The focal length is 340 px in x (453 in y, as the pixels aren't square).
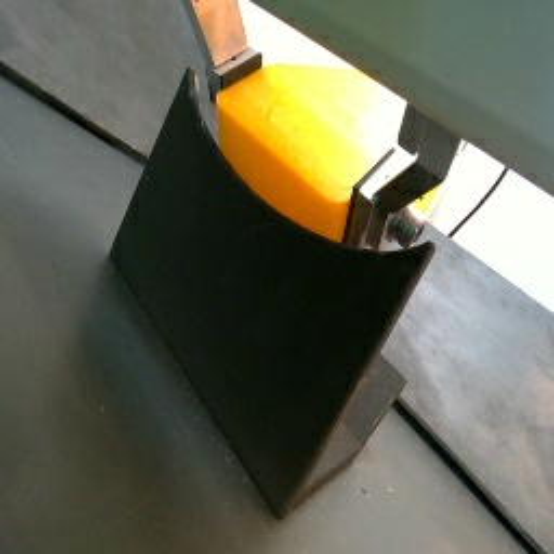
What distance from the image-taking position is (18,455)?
66 mm

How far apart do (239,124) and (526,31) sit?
0.288 feet

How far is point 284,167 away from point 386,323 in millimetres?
52

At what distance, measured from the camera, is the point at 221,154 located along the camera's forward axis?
0.133 metres

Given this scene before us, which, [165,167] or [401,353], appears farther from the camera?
[401,353]

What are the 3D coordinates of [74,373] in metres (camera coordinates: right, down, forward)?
(-0.053, 0.019, 0.092)

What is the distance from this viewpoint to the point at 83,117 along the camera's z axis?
32.1cm

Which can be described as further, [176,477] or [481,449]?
[481,449]

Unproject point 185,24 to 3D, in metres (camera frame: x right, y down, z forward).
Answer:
(-0.117, -0.262, 0.461)

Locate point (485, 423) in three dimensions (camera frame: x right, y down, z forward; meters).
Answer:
(0.184, 0.092, 0.286)

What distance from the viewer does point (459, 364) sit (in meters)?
0.317

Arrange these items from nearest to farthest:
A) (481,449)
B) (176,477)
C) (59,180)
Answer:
(176,477) → (59,180) → (481,449)

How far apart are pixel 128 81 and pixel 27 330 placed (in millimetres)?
339

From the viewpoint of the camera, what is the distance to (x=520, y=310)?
1.169 feet

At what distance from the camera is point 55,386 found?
84mm

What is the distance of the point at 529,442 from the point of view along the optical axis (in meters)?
0.278

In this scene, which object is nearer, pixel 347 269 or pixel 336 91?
pixel 347 269

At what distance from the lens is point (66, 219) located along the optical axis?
0.157m

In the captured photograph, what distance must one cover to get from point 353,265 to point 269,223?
3.2cm

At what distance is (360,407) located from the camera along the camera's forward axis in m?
0.175

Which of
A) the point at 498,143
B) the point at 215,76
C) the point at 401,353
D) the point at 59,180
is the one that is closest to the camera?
the point at 498,143

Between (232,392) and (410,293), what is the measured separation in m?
0.063

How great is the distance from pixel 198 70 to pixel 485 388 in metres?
0.452
